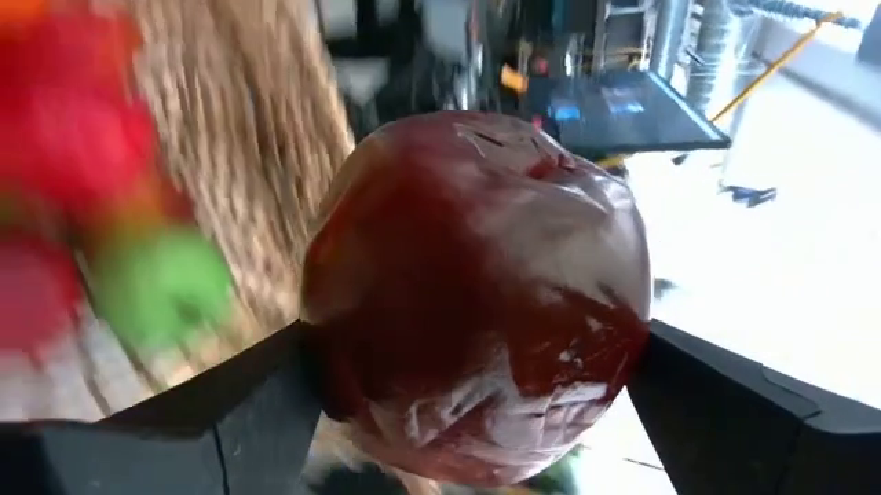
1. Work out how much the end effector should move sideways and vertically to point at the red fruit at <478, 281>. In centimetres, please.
left by 0.4 centimetres and up by 2.4 centimetres
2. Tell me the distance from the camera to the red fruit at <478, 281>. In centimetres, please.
roughly 7.6 centimetres
